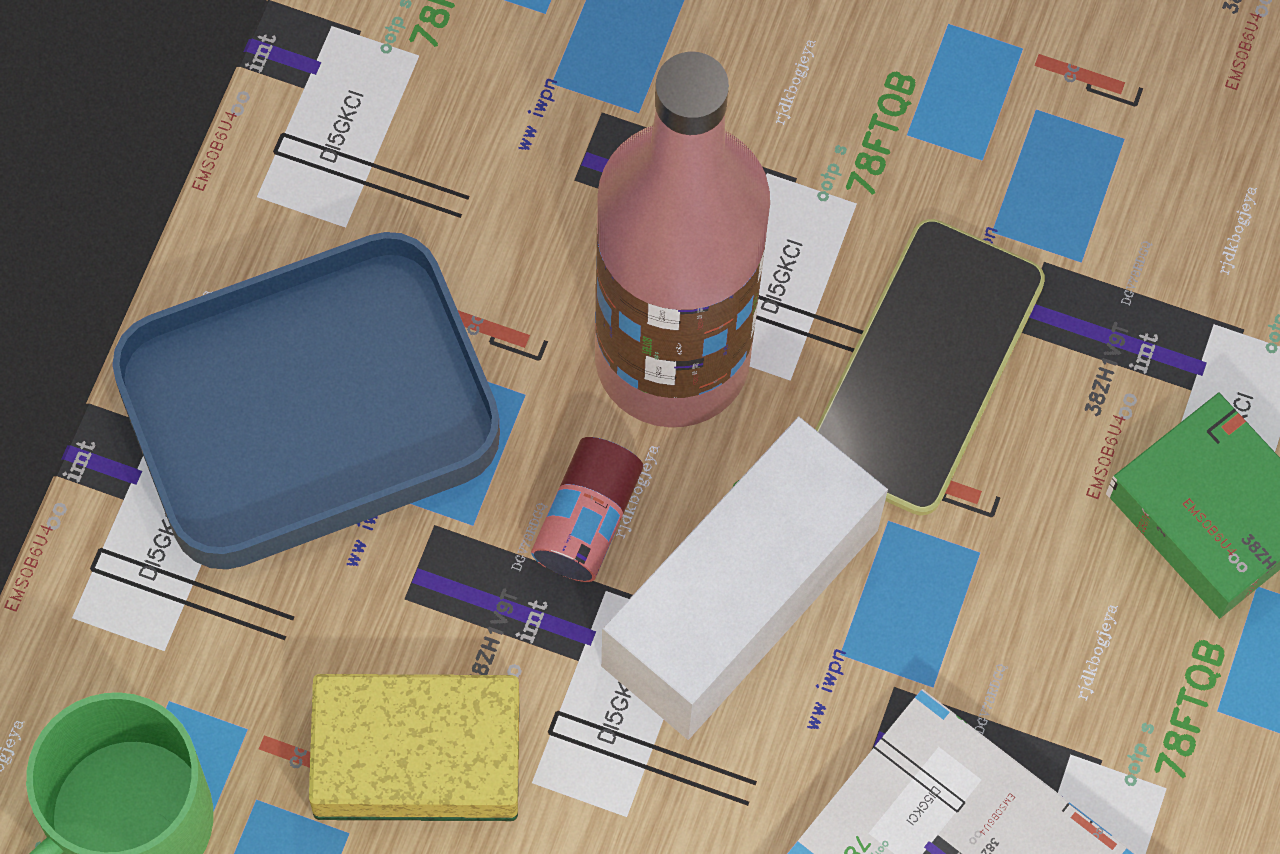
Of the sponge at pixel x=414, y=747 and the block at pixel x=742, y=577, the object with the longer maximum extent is the block.
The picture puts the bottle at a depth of 1.6 metres.
